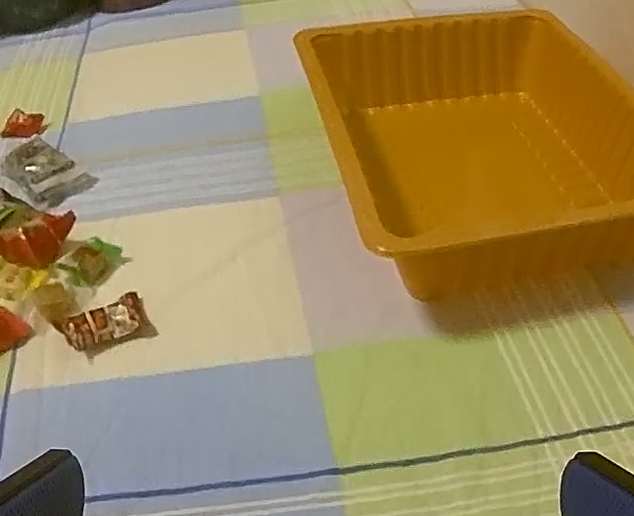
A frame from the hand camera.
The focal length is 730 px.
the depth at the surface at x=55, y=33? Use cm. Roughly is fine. 76 cm
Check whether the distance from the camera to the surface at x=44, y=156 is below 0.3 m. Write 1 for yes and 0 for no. 0
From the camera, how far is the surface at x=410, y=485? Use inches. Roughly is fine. 13 in
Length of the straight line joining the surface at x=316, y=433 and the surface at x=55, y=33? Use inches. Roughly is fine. 24 in
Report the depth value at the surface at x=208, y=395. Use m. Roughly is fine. 0.37 m
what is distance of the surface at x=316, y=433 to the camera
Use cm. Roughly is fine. 35 cm
